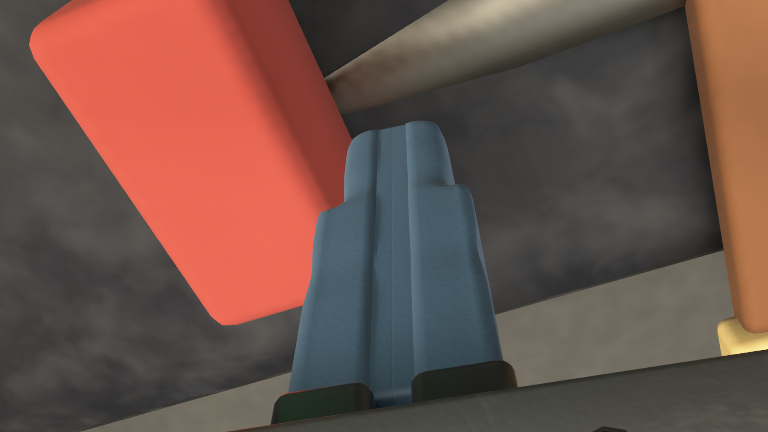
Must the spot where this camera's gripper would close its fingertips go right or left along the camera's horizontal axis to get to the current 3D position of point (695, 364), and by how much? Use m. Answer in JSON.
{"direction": "right", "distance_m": 0.024}

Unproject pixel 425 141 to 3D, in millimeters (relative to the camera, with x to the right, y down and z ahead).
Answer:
(8, -15, 135)

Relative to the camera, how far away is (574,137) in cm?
29.0

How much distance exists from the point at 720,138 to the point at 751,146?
12 mm

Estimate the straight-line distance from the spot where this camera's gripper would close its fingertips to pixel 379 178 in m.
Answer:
0.03

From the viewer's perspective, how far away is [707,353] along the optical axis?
1.15 m

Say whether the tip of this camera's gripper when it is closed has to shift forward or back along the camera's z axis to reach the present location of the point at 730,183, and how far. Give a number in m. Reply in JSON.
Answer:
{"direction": "forward", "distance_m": 0.124}

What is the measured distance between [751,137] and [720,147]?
0.01 metres

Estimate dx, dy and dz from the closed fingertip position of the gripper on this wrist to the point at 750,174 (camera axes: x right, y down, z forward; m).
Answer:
(0.142, -0.009, 0.120)

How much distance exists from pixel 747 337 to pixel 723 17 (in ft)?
0.52

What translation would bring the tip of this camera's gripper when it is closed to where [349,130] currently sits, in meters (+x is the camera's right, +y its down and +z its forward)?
(-0.020, -0.028, 0.137)

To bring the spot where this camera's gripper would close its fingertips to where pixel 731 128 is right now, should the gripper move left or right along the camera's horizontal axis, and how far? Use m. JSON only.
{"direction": "right", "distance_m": 0.129}

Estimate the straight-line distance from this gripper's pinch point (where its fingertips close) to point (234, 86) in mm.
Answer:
70

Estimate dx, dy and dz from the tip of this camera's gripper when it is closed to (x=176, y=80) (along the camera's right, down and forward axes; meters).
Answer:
(-0.064, -0.031, 0.041)

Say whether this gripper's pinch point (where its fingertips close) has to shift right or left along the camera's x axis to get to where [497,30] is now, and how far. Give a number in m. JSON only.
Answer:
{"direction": "right", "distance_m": 0.038}

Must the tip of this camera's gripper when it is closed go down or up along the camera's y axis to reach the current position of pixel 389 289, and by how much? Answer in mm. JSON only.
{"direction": "down", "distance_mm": 19}

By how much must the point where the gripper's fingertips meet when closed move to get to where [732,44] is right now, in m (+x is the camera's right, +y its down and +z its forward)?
(0.120, -0.054, 0.092)

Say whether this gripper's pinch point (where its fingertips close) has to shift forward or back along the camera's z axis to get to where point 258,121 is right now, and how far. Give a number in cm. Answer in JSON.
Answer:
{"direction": "forward", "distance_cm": 4.8}

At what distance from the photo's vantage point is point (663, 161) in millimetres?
296

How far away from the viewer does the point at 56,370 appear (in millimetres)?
372
